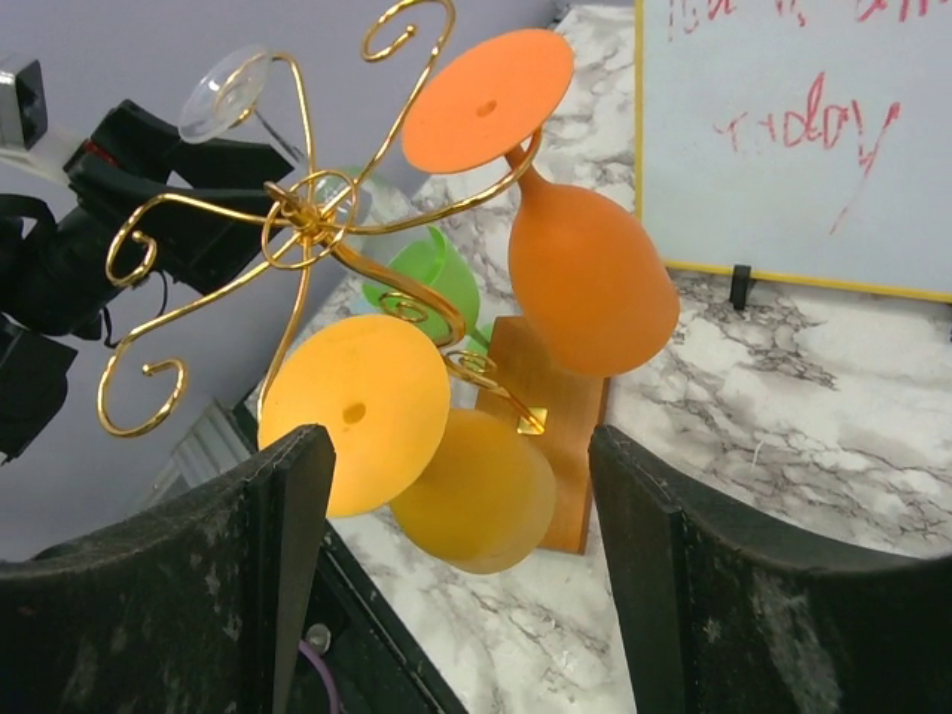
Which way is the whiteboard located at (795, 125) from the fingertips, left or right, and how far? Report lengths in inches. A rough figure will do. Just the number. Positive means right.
9

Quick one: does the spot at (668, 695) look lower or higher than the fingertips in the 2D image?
lower

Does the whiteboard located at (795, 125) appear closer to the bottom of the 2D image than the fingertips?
no

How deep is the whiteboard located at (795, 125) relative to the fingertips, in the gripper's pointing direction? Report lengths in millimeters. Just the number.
314

